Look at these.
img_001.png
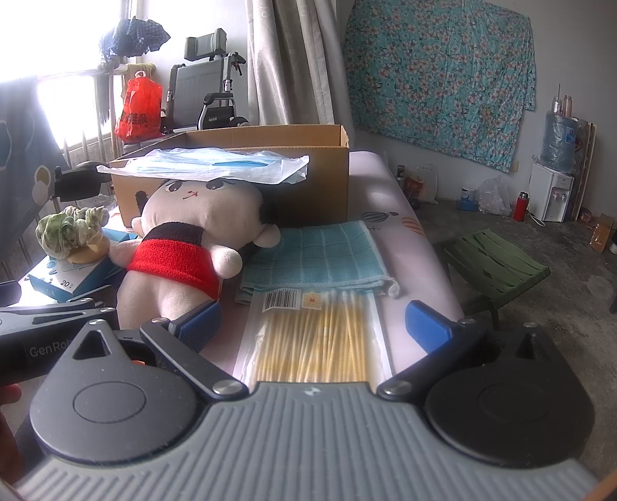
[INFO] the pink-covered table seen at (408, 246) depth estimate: 1.2 ft.
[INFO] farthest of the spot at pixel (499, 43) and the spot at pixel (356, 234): The spot at pixel (499, 43).
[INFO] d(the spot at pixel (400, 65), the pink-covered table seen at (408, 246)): 4.8 ft.
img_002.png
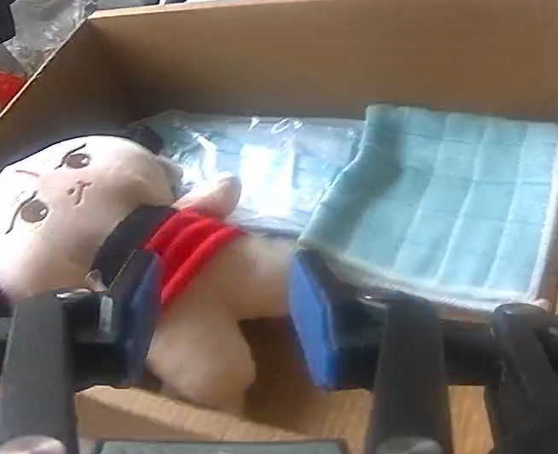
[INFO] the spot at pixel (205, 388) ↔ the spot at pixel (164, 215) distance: 0.3 ft.
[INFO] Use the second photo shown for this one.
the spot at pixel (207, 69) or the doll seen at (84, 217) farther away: The spot at pixel (207, 69).
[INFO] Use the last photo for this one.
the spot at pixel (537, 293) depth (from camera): 1.1 ft.
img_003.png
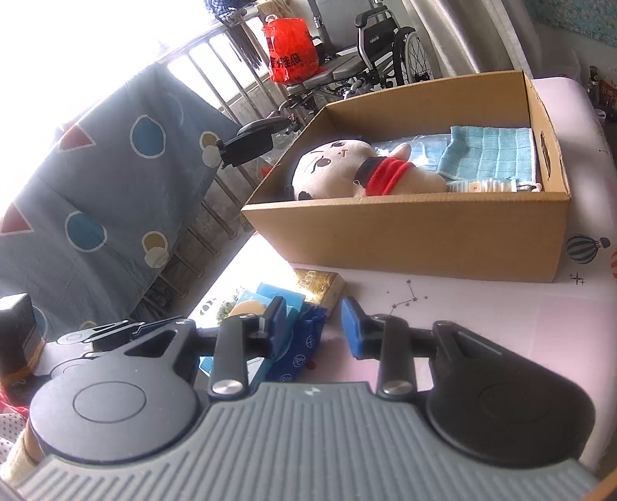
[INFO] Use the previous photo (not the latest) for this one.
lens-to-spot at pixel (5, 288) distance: 1.2 ft.
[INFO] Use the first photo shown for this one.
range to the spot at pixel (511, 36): 3.6 ft.
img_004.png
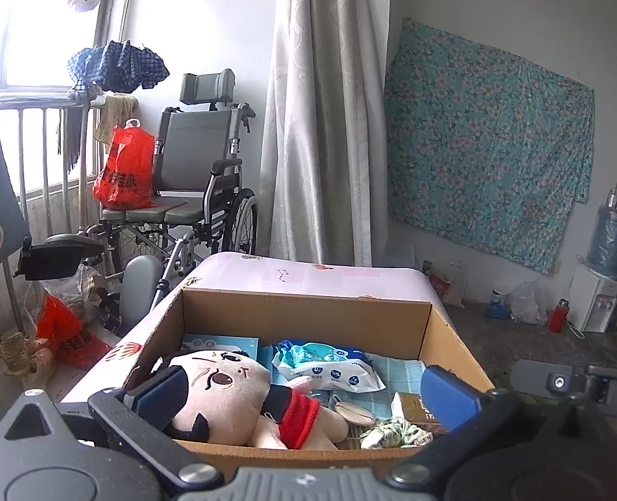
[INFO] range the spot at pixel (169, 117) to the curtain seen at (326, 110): 3.7 ft.
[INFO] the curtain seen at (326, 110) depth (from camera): 4.2 ft.
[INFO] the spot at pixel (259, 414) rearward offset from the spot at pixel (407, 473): 0.8 ft.
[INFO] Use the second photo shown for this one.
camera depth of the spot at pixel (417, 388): 0.3 ft.
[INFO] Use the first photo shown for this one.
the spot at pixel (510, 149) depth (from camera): 4.8 ft.
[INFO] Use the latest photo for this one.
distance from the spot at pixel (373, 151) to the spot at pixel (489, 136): 4.0 ft.
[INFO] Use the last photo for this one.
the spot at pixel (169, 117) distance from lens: 6.4 ft.
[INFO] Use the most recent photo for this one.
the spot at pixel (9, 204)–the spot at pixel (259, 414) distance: 5.1 ft.
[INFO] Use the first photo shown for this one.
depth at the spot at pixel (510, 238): 4.3 ft.
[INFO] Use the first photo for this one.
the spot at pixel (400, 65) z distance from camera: 4.4 ft.
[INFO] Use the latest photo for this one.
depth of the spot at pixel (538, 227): 7.0 ft.
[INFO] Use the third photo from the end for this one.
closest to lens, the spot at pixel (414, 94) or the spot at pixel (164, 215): The spot at pixel (164, 215).
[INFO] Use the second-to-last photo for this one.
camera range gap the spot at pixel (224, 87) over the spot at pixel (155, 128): 0.9 ft.
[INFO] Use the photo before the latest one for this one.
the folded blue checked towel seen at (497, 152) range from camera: 1.2 ft.
